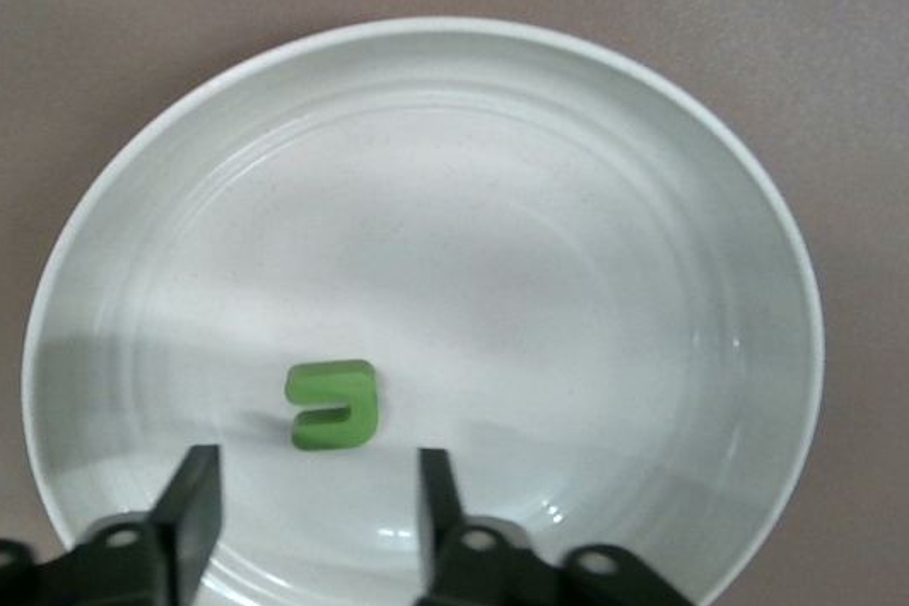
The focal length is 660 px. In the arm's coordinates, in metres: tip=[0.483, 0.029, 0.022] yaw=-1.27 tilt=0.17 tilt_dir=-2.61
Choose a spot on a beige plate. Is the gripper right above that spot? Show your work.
Beige plate: at (636, 174)
Where the gripper would land: (323, 453)
Gap right in the image ≈ 0.078 m
Gap up in the image ≈ 0.074 m
Image right, in the arm's axes = (cos(yaw), sin(yaw)) = (cos(-1.27), sin(-1.27)) = (0.296, -0.955)
Image up, in the arm's axes = (-sin(yaw), cos(yaw)) = (0.955, 0.296)
Move = gap right × image right + gap up × image up = 0.078 × (0.296, -0.955) + 0.074 × (0.955, 0.296) = (0.094, -0.053) m
New position = tip + move = (0.483, 0.029) + (0.094, -0.053) = (0.577, -0.024) m
Length of the move = √(0.094² + (-0.053)²) = 0.108 m
Lined up (within 0.02 m)? 0.108 ≥ 0.02, so no
